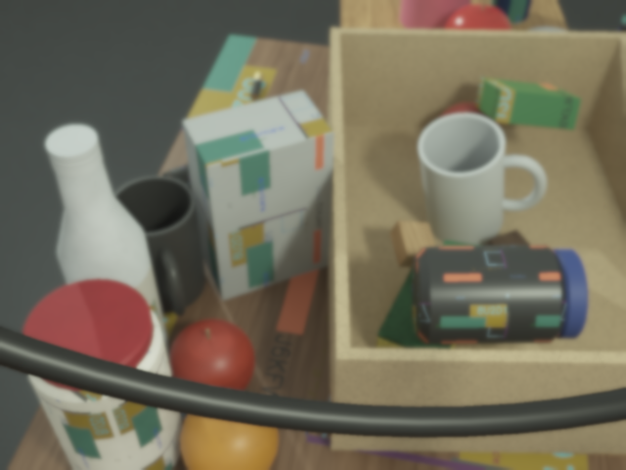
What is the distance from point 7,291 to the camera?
1.48 m

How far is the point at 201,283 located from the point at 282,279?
0.238 feet

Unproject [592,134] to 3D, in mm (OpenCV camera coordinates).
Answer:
(308, -111, 808)

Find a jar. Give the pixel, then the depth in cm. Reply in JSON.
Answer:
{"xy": [498, 295], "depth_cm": 50.0}

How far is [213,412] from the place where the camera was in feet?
0.76

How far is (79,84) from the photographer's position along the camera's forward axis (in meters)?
1.98

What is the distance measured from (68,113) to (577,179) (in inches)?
57.75

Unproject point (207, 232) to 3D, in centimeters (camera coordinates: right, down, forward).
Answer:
(-8.9, -0.2, 62.3)

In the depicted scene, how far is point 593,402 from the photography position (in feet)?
0.79

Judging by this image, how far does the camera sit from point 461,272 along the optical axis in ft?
1.66

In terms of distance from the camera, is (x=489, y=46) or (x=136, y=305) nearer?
(x=136, y=305)

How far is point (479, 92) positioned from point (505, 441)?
1.144ft

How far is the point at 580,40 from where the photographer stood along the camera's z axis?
29.23 inches

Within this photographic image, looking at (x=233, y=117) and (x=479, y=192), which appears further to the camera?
(x=479, y=192)

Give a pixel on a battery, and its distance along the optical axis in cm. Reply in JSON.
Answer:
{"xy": [256, 86], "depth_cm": 86.4}

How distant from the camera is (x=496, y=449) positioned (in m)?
0.55

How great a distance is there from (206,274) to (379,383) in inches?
9.60

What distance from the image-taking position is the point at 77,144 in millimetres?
442

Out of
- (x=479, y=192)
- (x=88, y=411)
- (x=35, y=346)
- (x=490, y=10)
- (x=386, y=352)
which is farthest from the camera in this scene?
(x=490, y=10)
